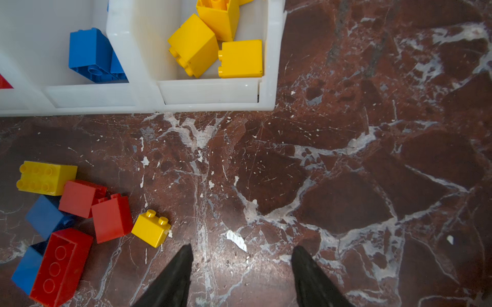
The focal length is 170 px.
Q1. Which should a helper touch first if told to work through the objects from left to right in this photo, the blue lego at x=47, y=219 or the small yellow brick at x=239, y=54?
A1. the blue lego

Q2. In a sideways sweep starting at the far left edge of the camera view, does the gripper line up with the small yellow lego at x=43, y=177 after or before its current spot?
A2. before

Q3. Should someone behind the camera, looking the same way, grab the blue brick at x=91, y=49 with their right or left hand if they want to reach across their body?
A3. right

Q4. For the blue lego at x=47, y=219 to switch to the other side of the gripper, must it move left or right in the camera's view?
A4. right

Q5. To make space for a caption beside the blue brick at x=91, y=49, away from the small yellow brick at x=239, y=54, should the image be padded on the right or left edge?
A5. left

